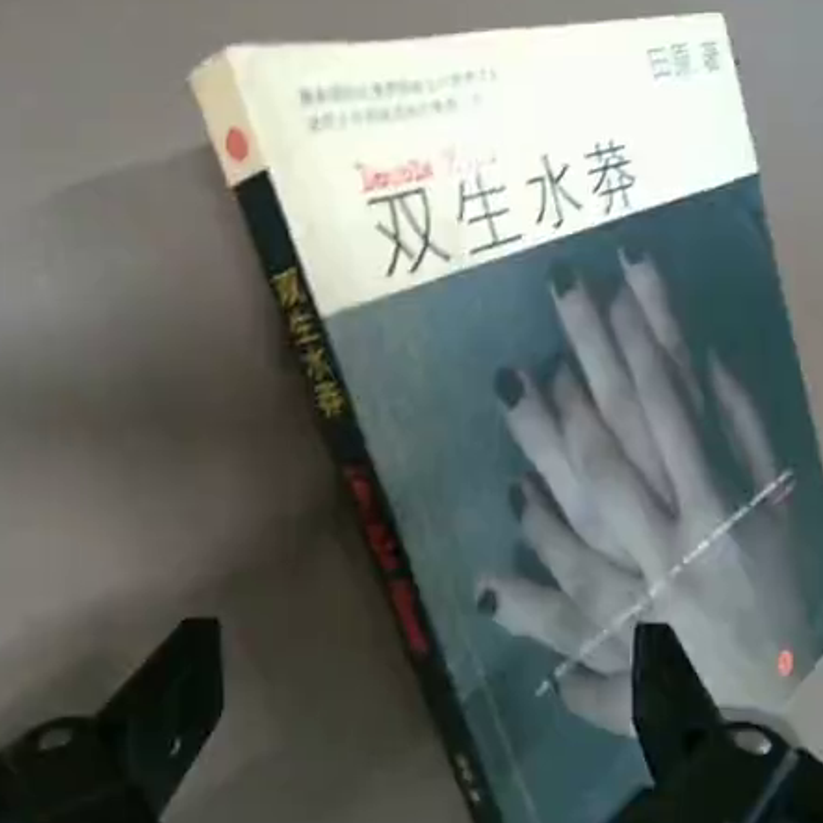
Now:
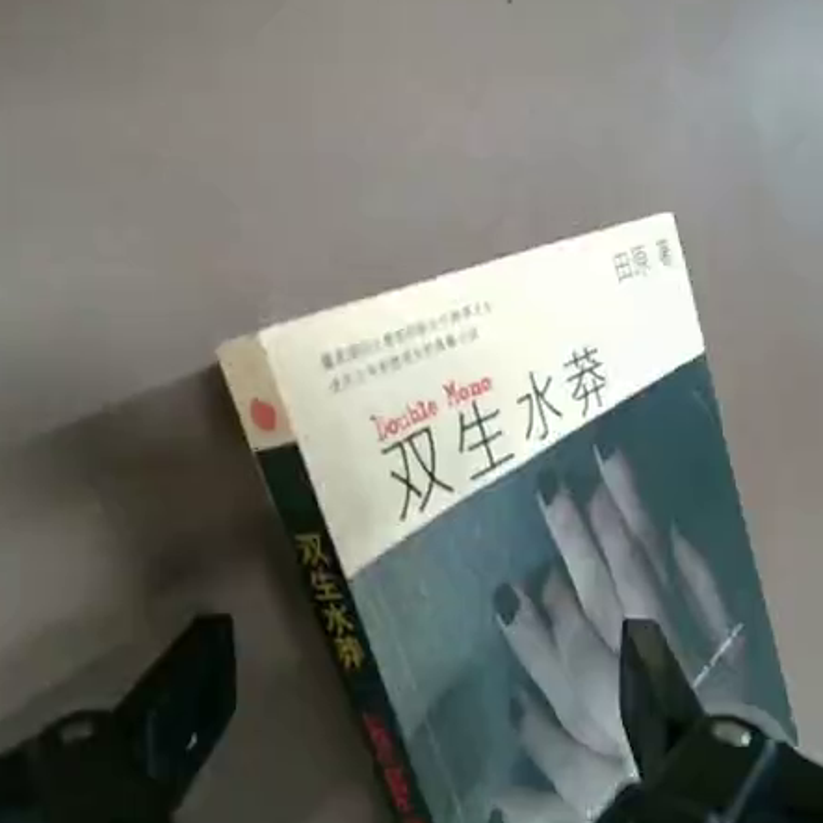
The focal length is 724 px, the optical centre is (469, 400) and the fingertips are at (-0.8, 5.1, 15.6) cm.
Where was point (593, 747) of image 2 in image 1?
[607, 556]
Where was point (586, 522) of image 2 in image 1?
[605, 323]
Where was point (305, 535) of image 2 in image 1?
[281, 274]
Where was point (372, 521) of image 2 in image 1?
[354, 270]
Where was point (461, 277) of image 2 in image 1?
[463, 41]
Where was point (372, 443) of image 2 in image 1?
[356, 191]
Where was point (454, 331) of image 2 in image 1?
[454, 95]
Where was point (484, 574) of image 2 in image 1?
[484, 352]
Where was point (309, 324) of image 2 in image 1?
[285, 53]
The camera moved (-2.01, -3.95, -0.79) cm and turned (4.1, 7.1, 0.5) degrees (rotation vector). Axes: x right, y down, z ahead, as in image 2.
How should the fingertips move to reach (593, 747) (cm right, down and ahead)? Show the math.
In image 1: (607, 556)
Lens distortion: small
Corrected for the turn = (607, 556) rotated by (-4.1, -7.1, -0.5) degrees = (519, 607)
Disparity in y = 607 - 747 = -140 px
Pixels from centre = 607 - 400 = 207 px
Depth = (focal length × move down - pixels from centre × move ahead) / disparity = (724 × (-3.95) - 207 × (-0.79)) / (-140) = (-2859.8 - (-163.53)) / (-140) = -2696.27 / (-140) = 19.3 cm
Right of the camera = (x - centre x) × depth / focal length = (593 - 469) × 19.3 / 724 = 3.3 cm
Down from the camera = (y - centre y) × depth / focal length = (747 - 400) × 19.3 / 724 = 9.3 cm
Offset = (right, down, depth) - fingertips = (3.3, 9.3, 19.3) - (-0.8, 5.1, 15.6) = (4.1, 4.2, 3.7) cm
Would closing now pinch that exact spot? no
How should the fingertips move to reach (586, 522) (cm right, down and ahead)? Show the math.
In image 1: (605, 323)
Lens distortion: small
Corrected for the turn = (605, 323) rotated by (-4.1, -7.1, -0.5) degrees = (513, 375)
Disparity in y = 375 - 522 = -147 px
Pixels from centre = 375 - 400 = -25 px
Depth = (focal length × move down - pixels from centre × move ahead) / disparity = (724 × (-3.95) - (-25) × (-0.79)) / (-147) = (-2859.8 - 19.75) / (-147) = -2879.55 / (-147) = 19.6 cm
Right of the camera = (x - centre x) × depth / focal length = (586 - 469) × 19.6 / 724 = 3.2 cm
Down from the camera = (y - centre y) × depth / focal length = (522 - 400) × 19.6 / 724 = 3.3 cm
Offset = (right, down, depth) - fingertips = (3.2, 3.3, 19.6) - (-0.8, 5.1, 15.6) = (4.0, -1.8, 4.0) cm
Would closing now pinch that exact spot? no
